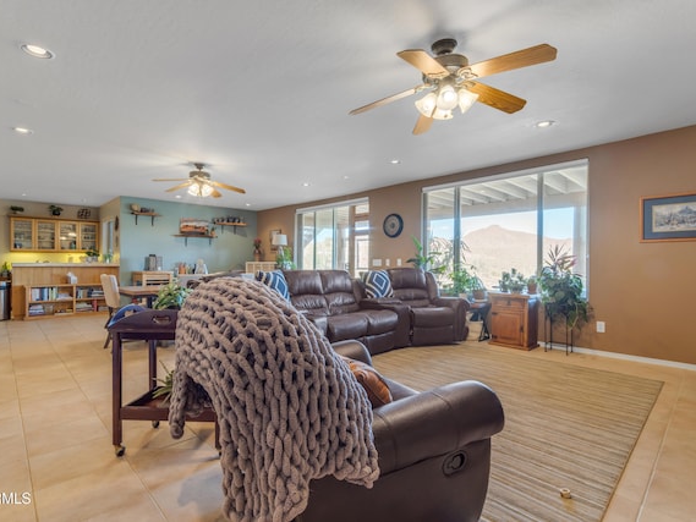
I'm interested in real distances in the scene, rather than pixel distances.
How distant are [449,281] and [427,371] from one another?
8.78 ft

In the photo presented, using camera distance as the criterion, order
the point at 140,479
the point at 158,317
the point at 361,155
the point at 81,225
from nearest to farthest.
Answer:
1. the point at 140,479
2. the point at 158,317
3. the point at 361,155
4. the point at 81,225

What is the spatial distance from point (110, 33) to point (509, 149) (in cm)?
425

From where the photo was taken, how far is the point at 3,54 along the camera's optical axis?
7.71 feet

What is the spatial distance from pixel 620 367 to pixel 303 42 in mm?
4309

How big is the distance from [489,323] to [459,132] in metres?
2.64

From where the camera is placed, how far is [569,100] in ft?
10.5

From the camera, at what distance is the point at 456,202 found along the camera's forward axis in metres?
5.89

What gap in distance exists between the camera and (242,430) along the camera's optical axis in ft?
2.57

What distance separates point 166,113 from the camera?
132 inches

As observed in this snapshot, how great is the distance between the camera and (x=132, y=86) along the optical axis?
9.26 feet

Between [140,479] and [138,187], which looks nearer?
[140,479]

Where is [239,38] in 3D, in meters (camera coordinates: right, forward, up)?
(-0.70, 2.26, 1.43)

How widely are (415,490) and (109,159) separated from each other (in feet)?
18.3

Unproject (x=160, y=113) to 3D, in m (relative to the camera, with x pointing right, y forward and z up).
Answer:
(-1.79, 3.34, 1.42)

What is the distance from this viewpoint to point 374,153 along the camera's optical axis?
470cm

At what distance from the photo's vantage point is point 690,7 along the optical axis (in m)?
2.04

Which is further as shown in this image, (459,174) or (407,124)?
(459,174)

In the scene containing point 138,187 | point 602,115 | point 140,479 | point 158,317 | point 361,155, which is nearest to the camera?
point 140,479

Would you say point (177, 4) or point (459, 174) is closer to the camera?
point (177, 4)

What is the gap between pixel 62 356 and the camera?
3894 millimetres

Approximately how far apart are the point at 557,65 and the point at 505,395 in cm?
254

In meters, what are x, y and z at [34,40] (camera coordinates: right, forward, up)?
(-2.02, 2.22, 1.42)
